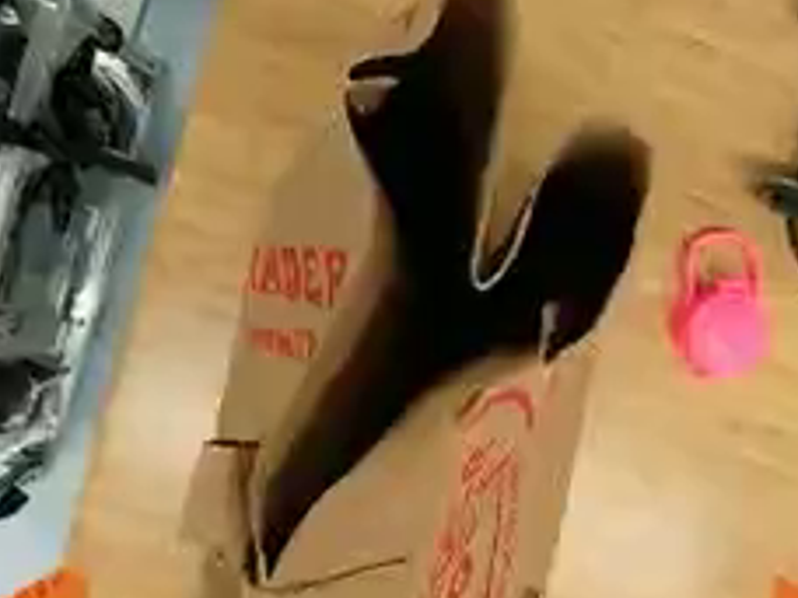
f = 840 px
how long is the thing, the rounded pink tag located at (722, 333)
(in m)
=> I'd guess 0.084 meters.
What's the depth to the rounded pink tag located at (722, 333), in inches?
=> That's 18.2 inches.
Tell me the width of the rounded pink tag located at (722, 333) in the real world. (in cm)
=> I'd put it at 4.6 centimeters.
